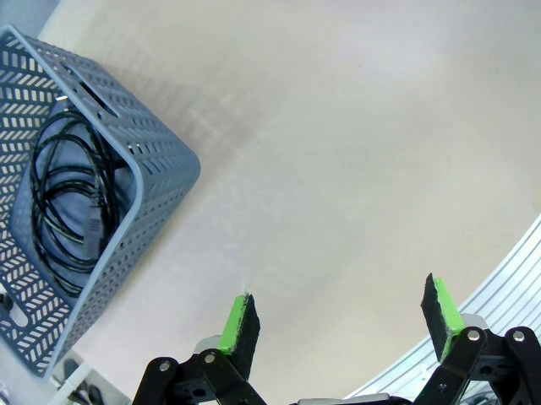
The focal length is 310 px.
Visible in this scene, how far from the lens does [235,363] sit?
9.3 cm

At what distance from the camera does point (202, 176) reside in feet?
0.946

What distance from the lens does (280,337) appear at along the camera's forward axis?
0.317 meters

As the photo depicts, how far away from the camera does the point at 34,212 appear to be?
30.8 centimetres

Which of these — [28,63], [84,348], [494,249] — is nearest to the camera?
[28,63]

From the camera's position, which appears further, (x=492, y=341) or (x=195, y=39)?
(x=195, y=39)

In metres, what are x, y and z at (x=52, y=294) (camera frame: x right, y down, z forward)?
(-0.301, 0.119, 0.333)

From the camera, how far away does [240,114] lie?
10.67 inches

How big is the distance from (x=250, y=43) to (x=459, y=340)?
0.274m

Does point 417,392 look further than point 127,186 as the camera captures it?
Yes

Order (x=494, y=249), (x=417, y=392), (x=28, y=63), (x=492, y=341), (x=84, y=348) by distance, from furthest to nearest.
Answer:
(x=84, y=348), (x=417, y=392), (x=494, y=249), (x=28, y=63), (x=492, y=341)

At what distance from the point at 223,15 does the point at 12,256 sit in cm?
41.1

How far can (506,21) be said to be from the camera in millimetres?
211

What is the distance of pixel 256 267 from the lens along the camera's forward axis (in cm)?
30.1

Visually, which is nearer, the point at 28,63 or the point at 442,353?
the point at 442,353

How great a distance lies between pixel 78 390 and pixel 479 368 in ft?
8.134

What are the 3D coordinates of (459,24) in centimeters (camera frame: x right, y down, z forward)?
(18.5, -18.0, 22.3)

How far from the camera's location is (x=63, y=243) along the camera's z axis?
0.324 metres

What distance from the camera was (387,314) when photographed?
0.296 metres

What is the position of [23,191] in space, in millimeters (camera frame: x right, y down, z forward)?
(-337, -21, 318)

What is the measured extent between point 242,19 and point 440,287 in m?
0.270

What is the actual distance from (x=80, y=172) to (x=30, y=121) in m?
0.093

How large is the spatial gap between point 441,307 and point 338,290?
0.201 m
